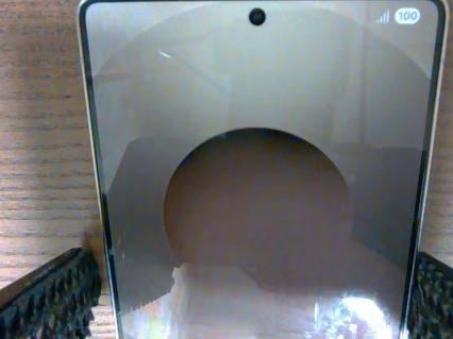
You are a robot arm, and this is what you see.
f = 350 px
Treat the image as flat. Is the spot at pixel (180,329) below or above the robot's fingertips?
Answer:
below
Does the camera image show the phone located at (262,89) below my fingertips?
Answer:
no
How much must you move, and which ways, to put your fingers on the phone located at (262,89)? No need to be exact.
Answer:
right: 0 centimeters, up: 5 centimeters, forward: 0 centimeters
